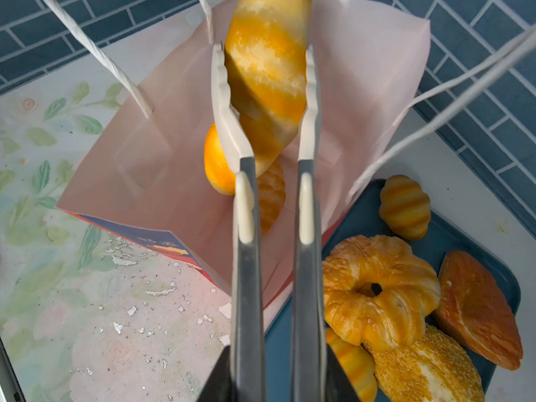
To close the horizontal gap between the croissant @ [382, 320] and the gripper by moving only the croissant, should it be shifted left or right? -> left
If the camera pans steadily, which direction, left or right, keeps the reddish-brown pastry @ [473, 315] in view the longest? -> right
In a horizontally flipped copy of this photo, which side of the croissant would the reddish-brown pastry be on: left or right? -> left
